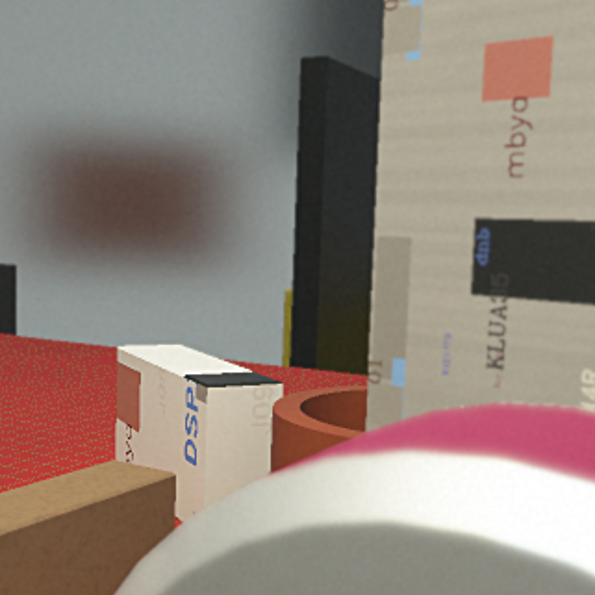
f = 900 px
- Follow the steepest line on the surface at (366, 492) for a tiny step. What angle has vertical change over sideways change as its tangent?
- 47 deg
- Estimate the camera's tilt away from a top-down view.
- 86 deg
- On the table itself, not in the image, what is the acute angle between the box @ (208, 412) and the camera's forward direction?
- 28 deg
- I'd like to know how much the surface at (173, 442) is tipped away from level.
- 90 deg
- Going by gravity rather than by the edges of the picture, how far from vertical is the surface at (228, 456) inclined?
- 0 deg
